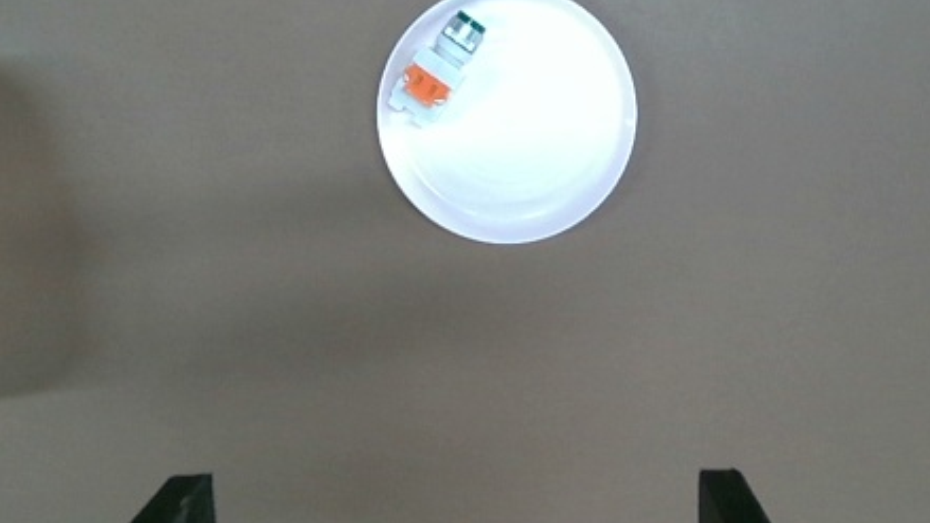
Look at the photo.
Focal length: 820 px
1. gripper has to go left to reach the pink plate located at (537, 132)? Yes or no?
No
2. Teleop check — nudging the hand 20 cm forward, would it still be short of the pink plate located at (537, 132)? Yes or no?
Yes
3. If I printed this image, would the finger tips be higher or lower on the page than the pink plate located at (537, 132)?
Lower
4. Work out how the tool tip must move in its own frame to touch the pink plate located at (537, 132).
Right by 3.3 cm / up by 5.1 cm / forward by 43.8 cm
